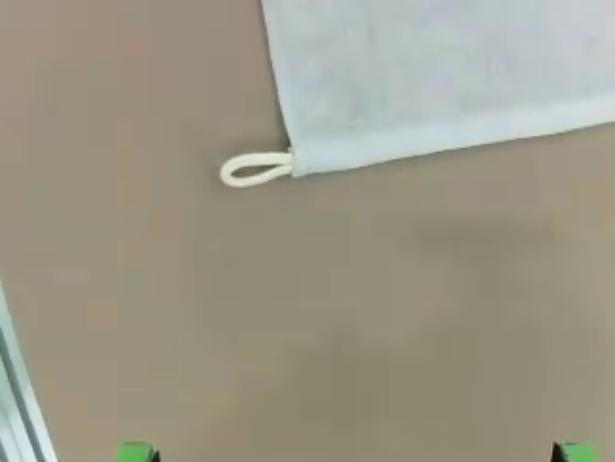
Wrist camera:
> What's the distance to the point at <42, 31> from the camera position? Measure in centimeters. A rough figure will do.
It's 33 cm away.
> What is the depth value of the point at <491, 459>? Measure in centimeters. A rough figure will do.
41 cm or so.
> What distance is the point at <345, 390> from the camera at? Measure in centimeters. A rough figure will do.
38 cm, roughly.
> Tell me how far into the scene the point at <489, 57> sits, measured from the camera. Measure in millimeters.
Roughly 371 mm.
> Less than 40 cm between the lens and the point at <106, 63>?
Yep.
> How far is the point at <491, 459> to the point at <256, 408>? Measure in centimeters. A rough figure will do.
My estimate is 15 cm.
